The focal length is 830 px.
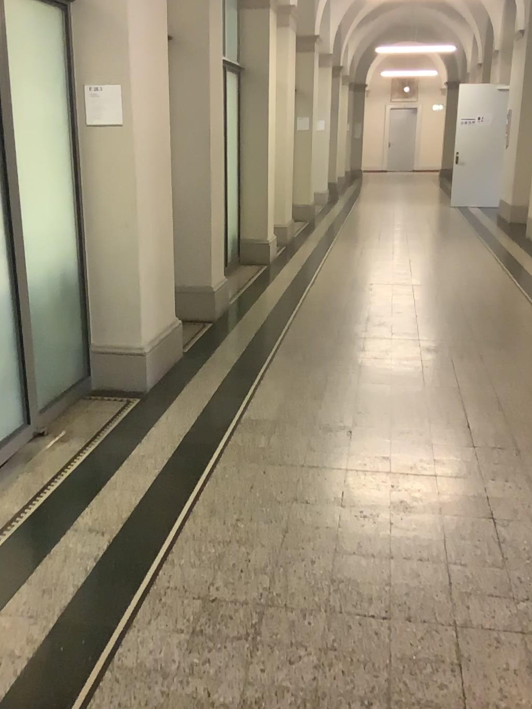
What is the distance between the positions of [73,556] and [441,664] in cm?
137

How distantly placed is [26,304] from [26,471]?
855 mm

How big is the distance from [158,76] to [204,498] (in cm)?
248

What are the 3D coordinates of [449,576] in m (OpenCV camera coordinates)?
(0.64, 0.77, 2.89)

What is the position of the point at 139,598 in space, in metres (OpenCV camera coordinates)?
(-0.42, 0.82, 2.71)

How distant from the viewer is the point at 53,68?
455cm

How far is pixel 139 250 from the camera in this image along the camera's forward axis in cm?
476

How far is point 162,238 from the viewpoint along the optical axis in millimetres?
4999

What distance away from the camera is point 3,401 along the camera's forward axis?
3.89 metres

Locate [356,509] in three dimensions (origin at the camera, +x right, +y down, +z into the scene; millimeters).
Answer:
(372, 643, 3407)

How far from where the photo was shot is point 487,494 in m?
3.57

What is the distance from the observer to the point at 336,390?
495 centimetres

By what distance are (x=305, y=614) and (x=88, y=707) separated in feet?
2.53

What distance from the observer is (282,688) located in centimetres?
228

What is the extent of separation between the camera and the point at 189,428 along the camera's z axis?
14.2 ft

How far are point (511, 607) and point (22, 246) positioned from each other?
276cm

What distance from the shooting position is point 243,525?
3264mm
